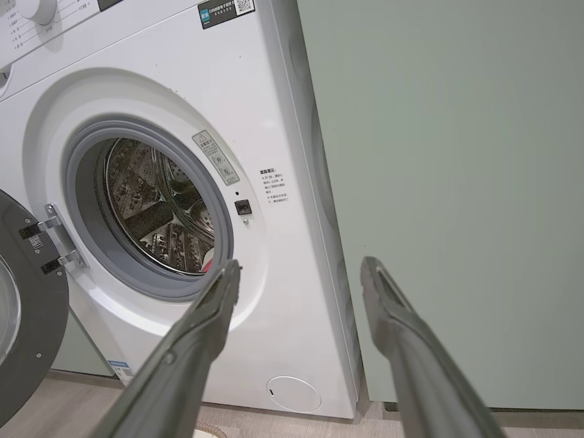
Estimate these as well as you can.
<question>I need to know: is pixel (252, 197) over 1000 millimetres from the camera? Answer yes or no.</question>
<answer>No.</answer>
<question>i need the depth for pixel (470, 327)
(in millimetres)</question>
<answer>It's 422 millimetres away.</answer>
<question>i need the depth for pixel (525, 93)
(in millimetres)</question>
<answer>292 millimetres or so.</answer>
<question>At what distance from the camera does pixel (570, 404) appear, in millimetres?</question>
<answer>Around 436 millimetres.</answer>
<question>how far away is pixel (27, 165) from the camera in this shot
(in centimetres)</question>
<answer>Roughly 52.3 centimetres from the viewpoint.</answer>
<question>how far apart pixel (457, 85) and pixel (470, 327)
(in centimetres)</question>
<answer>Just about 33.2 centimetres.</answer>
